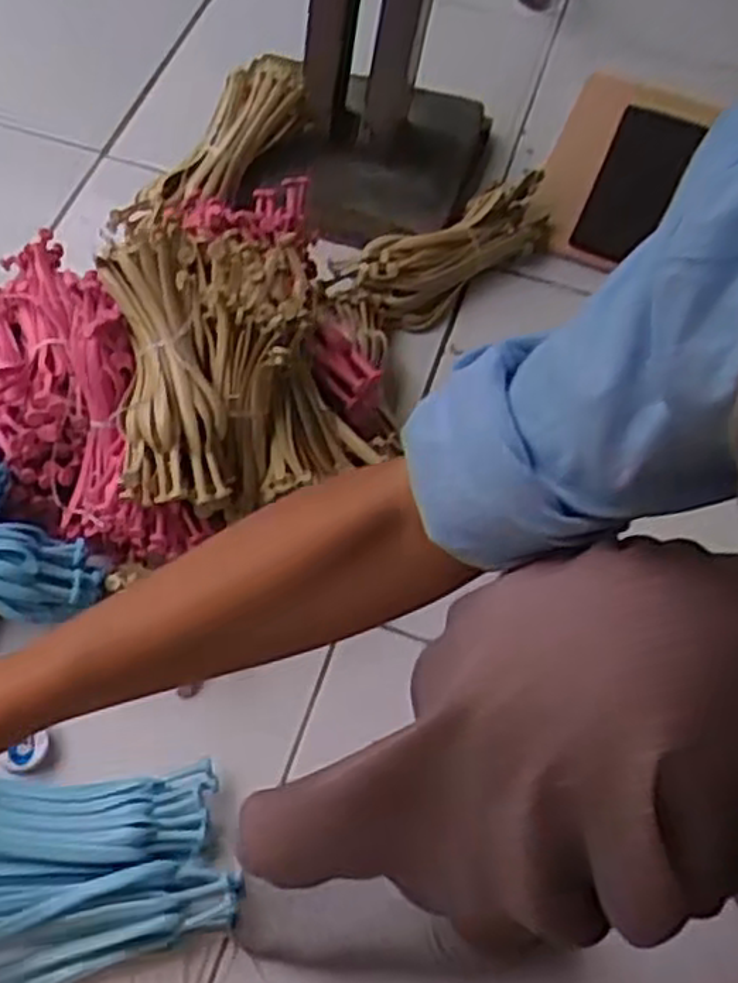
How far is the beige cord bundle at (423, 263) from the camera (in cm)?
90.5
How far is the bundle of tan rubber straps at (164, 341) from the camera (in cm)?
68.7
